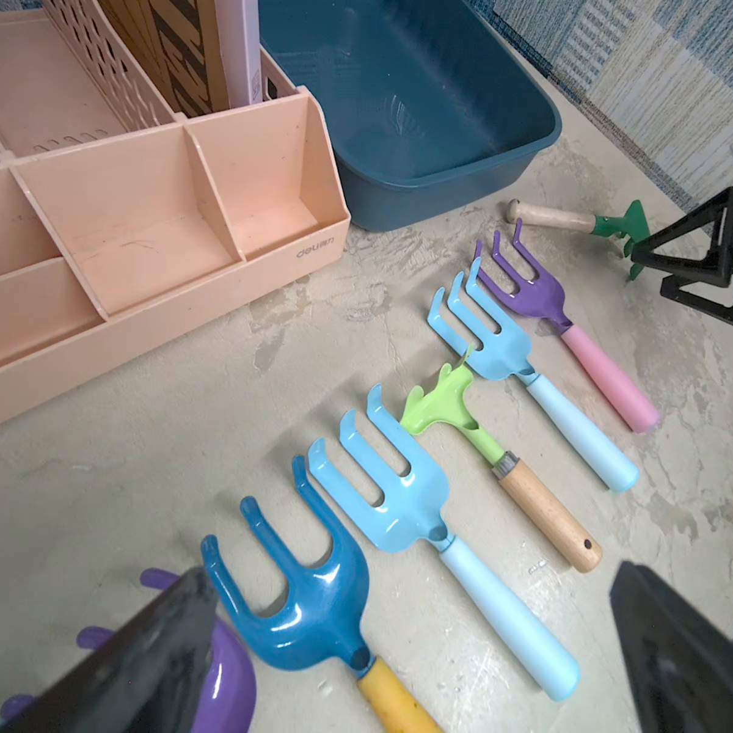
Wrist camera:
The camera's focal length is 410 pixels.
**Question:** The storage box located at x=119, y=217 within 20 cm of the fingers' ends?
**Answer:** No.

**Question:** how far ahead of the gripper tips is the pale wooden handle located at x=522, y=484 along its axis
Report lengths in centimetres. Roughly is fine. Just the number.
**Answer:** 15

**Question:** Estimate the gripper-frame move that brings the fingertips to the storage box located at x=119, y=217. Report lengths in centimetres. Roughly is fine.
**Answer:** left 17 / up 5 / forward 18

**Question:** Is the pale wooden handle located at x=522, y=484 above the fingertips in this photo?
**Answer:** Yes.

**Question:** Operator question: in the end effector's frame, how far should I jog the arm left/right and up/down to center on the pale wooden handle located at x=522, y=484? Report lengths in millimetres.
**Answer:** right 70 / down 113

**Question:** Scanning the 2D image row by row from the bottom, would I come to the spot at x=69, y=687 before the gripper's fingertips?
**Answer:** Yes.

